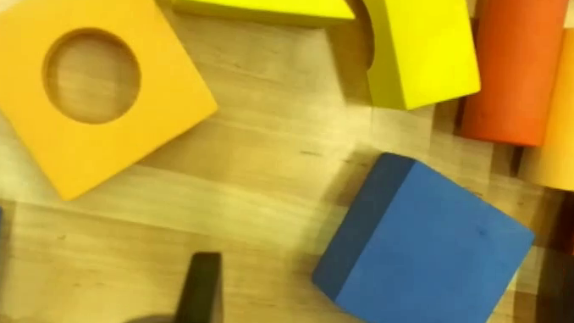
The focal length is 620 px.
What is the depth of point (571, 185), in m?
0.30
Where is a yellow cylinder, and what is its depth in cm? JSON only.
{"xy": [562, 164], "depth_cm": 30.2}
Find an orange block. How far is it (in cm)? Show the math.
Location: (99, 1)
Endpoints: (10, 121), (169, 23)
Span in pixels = sqrt((169 - 10)^2 + (121 - 23)^2) = 187 px
Actual span ≈ 7.4 cm
Depth = focal length * actual span / span in pixels = 620 * 7.4 / 187 = 24.5 cm
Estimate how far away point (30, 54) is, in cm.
24.2
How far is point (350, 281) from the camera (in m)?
0.28
